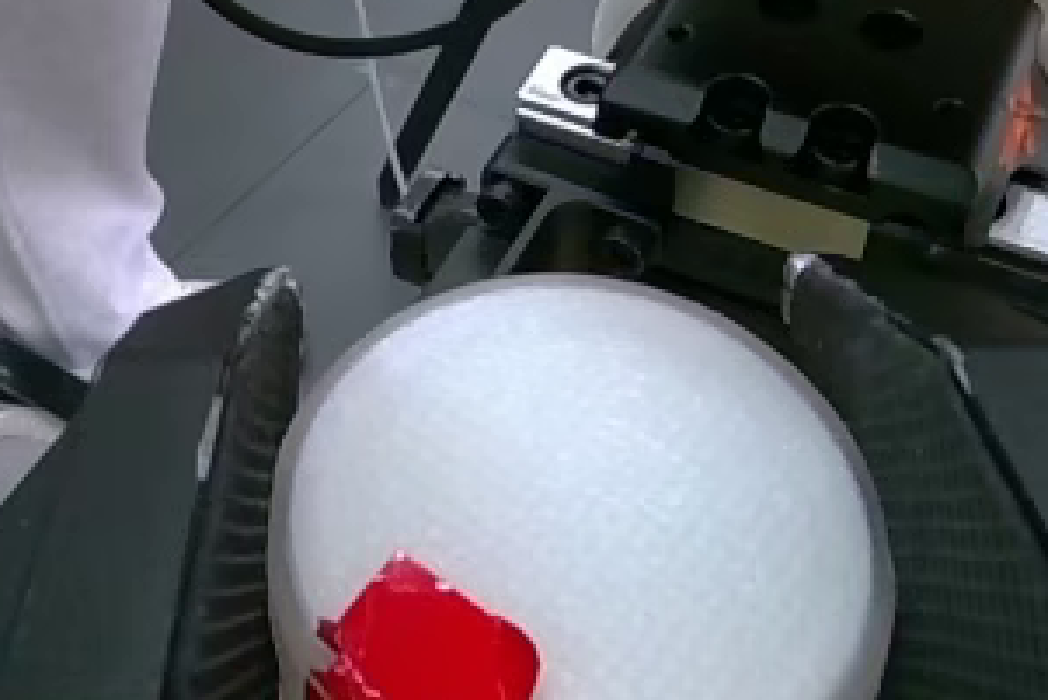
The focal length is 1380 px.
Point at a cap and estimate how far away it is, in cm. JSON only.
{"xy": [579, 558], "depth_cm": 7.8}
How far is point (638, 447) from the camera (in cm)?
8.3
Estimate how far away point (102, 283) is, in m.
1.063
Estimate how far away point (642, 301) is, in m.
0.093
